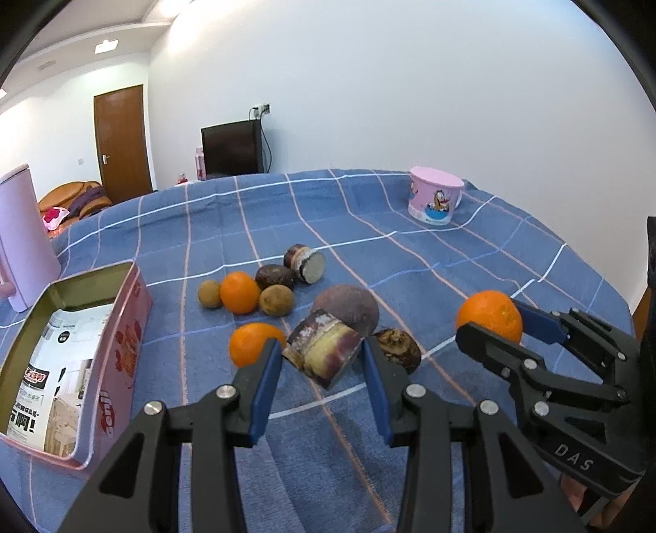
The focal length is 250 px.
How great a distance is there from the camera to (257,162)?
147.0 cm

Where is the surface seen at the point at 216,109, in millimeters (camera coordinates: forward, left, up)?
(1678, 912, 1493)

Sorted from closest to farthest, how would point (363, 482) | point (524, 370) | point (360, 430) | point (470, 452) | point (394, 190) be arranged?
point (470, 452), point (524, 370), point (363, 482), point (360, 430), point (394, 190)

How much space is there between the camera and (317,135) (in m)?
1.274

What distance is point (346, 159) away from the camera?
124.0cm

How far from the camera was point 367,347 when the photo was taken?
0.108 metres

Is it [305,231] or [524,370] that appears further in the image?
[305,231]

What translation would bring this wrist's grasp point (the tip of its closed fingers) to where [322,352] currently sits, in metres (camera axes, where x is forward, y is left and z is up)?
(-0.023, -0.001, 0.003)

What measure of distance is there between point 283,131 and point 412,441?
1701 mm

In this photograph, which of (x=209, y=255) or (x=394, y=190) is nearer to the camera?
(x=209, y=255)

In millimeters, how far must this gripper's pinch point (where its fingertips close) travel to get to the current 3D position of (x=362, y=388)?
54

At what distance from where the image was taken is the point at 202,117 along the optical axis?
1837 mm

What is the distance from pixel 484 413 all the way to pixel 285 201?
15.64 inches

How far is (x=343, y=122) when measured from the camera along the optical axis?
44.69 inches

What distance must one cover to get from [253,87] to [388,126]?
108.7cm

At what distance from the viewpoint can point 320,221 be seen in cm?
38.6

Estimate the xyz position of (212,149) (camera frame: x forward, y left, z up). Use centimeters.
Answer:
(168.1, 87.1, 105.2)

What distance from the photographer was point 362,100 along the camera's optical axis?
1.004 metres

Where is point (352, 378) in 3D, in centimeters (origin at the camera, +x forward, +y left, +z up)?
(16.3, -2.2, -6.8)

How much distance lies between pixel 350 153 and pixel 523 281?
117.6cm

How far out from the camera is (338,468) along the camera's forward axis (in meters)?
0.109

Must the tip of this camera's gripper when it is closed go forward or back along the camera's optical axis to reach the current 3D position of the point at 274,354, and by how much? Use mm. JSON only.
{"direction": "back", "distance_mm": 24}

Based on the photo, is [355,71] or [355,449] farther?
[355,71]

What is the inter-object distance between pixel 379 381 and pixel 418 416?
0.069ft

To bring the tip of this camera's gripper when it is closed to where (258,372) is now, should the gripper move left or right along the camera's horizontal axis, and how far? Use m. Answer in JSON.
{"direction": "left", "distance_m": 0.024}

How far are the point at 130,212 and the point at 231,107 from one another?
181.4cm

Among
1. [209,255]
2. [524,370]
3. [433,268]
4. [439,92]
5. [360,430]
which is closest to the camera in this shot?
[524,370]
